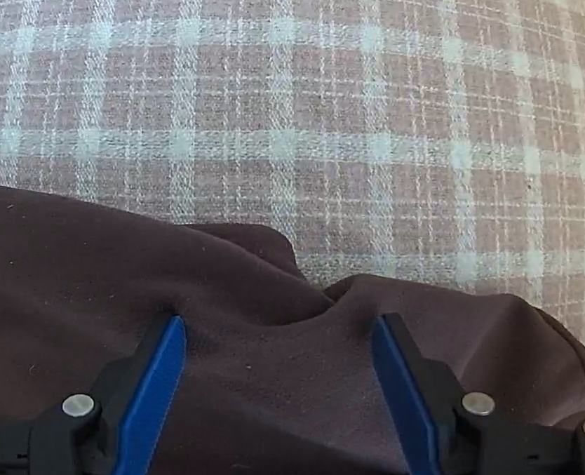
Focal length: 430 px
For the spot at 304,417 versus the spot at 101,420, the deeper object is the spot at 304,417.
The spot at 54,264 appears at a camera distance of 13.9 cm.
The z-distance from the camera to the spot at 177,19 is 16.3 cm.
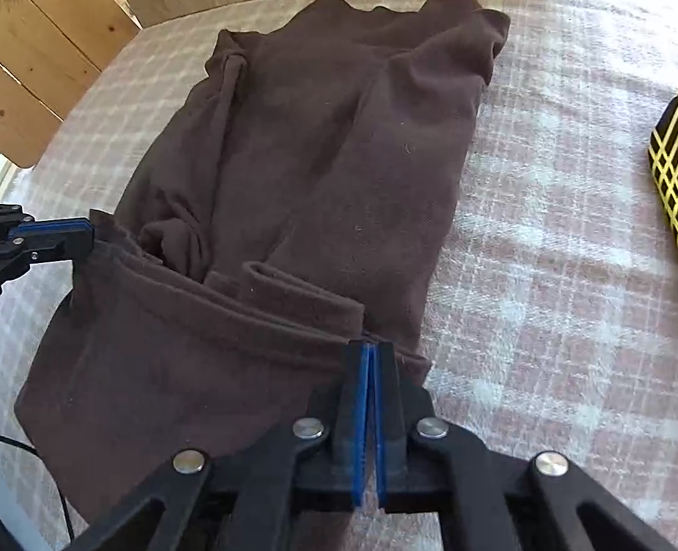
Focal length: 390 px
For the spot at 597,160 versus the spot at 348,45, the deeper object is the spot at 348,45.
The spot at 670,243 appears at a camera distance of 14.5 cm.
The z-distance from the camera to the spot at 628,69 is 18.1 cm.
